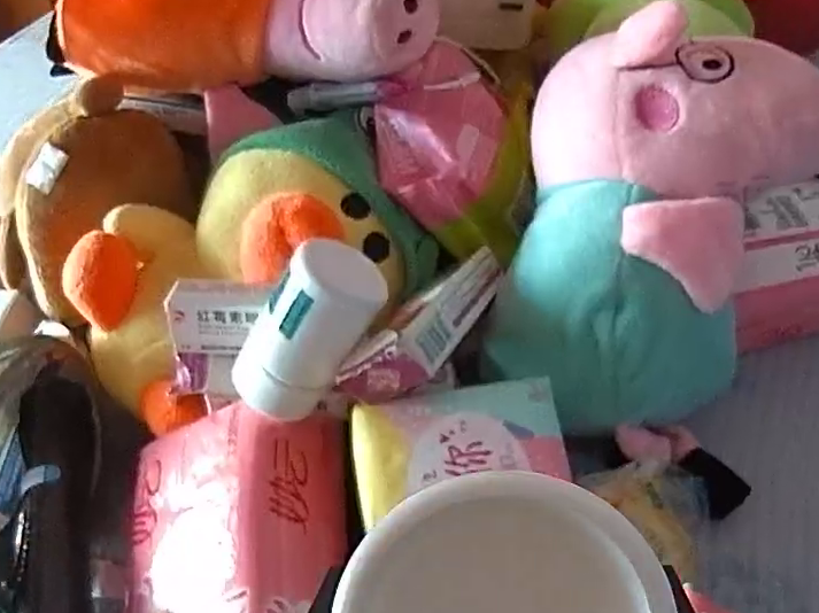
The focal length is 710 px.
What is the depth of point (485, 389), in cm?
25.1
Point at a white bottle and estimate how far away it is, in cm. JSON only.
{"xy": [308, 326], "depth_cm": 21.8}
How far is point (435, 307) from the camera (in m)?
0.249
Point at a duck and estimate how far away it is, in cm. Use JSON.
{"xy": [287, 224], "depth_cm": 26.0}
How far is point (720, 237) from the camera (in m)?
0.254
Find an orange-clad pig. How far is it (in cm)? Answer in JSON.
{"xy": [240, 6], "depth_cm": 26.6}
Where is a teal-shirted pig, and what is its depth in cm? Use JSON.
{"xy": [653, 189], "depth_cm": 25.6}
